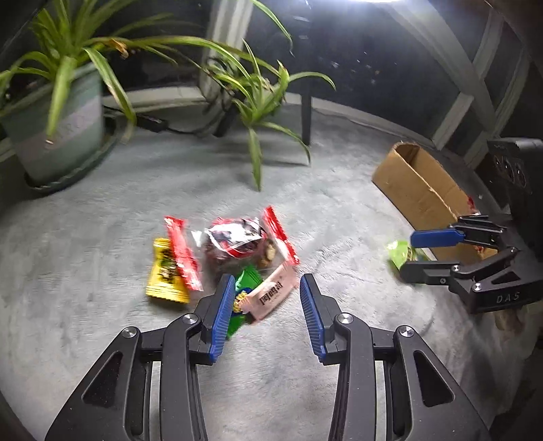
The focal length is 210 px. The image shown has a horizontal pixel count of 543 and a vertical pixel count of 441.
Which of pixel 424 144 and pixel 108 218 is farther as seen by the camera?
pixel 424 144

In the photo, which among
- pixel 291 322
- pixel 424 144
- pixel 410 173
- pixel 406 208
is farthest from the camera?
pixel 424 144

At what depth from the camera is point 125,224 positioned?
0.145 m

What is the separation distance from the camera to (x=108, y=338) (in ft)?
0.302

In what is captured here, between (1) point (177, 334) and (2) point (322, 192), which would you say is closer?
(1) point (177, 334)

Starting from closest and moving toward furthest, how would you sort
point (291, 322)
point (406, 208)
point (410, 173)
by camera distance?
point (291, 322)
point (410, 173)
point (406, 208)

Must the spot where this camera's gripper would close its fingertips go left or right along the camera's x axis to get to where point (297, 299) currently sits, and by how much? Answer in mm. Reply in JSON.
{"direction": "right", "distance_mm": 22}

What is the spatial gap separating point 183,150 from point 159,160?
0.105ft

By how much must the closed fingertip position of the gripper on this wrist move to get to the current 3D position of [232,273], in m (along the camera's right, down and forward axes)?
(-0.023, -0.003, 0.006)

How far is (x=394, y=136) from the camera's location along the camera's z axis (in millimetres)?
480

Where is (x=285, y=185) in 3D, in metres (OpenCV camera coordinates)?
(0.019, -0.042, 0.218)

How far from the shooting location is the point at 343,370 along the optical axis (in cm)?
5.2

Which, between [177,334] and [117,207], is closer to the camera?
[177,334]

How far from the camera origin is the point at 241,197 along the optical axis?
0.630 ft

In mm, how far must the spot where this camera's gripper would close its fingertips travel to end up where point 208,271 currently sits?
43

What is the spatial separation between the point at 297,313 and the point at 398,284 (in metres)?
0.116

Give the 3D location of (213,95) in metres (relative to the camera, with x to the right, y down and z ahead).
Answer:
(-0.089, -0.213, 0.288)

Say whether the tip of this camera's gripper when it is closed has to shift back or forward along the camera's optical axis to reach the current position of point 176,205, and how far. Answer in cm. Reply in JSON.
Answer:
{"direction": "forward", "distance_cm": 3.9}

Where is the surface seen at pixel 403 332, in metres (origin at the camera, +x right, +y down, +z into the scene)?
(0.055, 0.043, 0.063)

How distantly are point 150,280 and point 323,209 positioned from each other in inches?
6.74

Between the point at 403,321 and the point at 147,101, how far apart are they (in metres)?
0.455

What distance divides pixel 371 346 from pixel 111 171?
25.4 cm

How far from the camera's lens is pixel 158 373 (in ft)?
0.303

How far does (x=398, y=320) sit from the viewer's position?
15.2 centimetres

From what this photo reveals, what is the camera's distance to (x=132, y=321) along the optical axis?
0.106 m

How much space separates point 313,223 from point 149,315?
15.9 cm

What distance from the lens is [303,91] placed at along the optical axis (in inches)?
8.72
